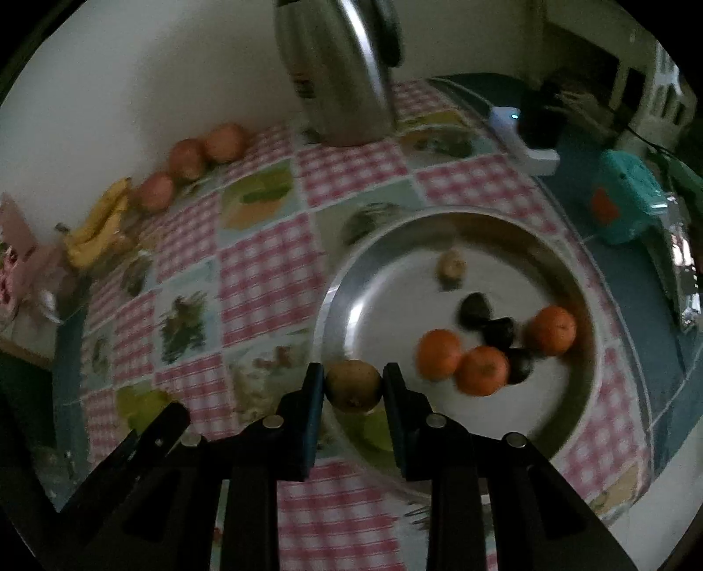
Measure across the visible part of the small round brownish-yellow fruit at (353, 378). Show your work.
Physical size ~ 2.4 cm
Edges: (353, 359), (353, 412)
Size in the image = 412 - 359 = 53 px
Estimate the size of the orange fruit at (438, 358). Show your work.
Physical size ~ 3.5 cm
Edges: (438, 329), (438, 380)
Size in the image = 380 - 329 = 51 px
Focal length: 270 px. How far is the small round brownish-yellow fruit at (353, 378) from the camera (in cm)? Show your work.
Depth = focal length * physical size / size in the image = 270 * 2.4 / 53 = 12.2 cm
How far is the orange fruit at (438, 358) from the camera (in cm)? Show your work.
Depth = focal length * physical size / size in the image = 270 * 3.5 / 51 = 18.5 cm
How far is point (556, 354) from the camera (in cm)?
15.9
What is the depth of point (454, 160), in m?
0.267
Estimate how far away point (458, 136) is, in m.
0.279
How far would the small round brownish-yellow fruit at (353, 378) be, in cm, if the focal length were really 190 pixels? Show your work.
Depth = focal length * physical size / size in the image = 190 * 2.4 / 53 = 8.6 cm
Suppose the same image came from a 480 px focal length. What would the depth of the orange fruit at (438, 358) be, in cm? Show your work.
Depth = focal length * physical size / size in the image = 480 * 3.5 / 51 = 32.9 cm
